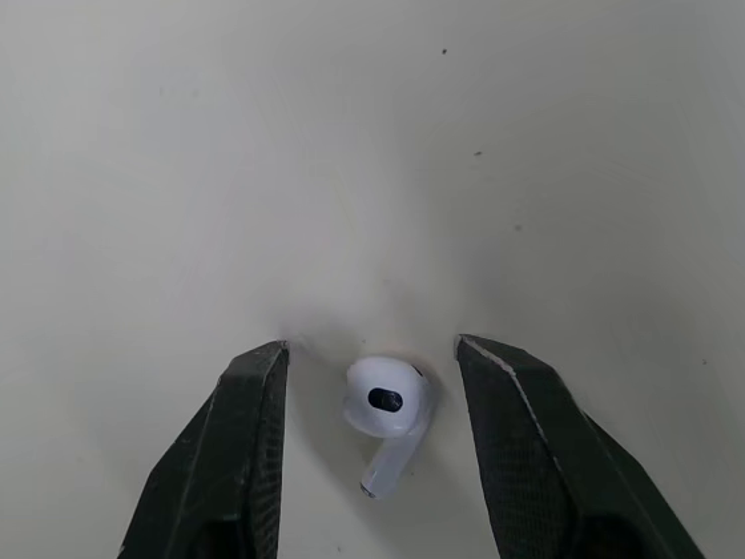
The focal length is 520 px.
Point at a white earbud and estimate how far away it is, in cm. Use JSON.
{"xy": [387, 401], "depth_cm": 10.6}
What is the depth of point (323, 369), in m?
0.112
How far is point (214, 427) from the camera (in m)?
0.069
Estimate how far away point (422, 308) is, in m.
0.106
